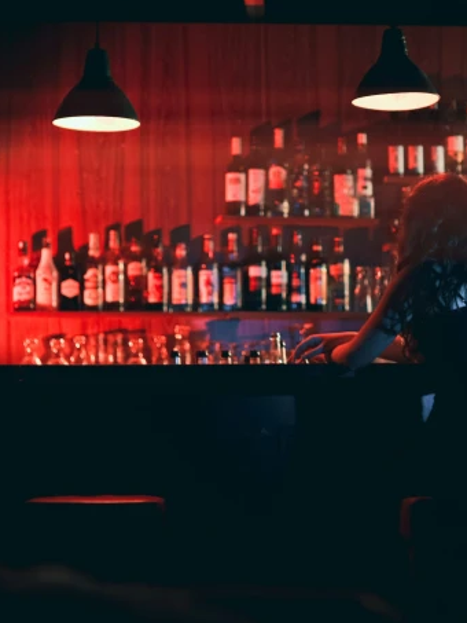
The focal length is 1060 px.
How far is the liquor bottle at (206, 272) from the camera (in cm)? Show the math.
Edges: (208, 233), (208, 311)
True size ≈ 36.1 cm
Size in the image = 311 - 233 = 78 px
Distance = focal length × true size / size in the image = 1060 × 36.1 / 78 = 490.6 cm
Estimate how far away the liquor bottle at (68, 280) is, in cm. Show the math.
Edges: (69, 250), (69, 310)
True size ≈ 27.6 cm
Size in the image = 310 - 250 = 60 px
Distance = focal length × true size / size in the image = 1060 × 27.6 / 60 = 487.6 cm
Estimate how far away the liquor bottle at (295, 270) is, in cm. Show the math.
Edges: (297, 230), (296, 310)
True size ≈ 37.5 cm
Size in the image = √((297 - 296)² + (310 - 230)²) = 80 px
Distance = focal length × true size / size in the image = 1060 × 37.5 / 80 = 496.9 cm
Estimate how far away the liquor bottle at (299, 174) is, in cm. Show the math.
Edges: (300, 141), (300, 216)
True size ≈ 36.2 cm
Size in the image = 216 - 141 = 75 px
Distance = focal length × true size / size in the image = 1060 × 36.2 / 75 = 511.6 cm
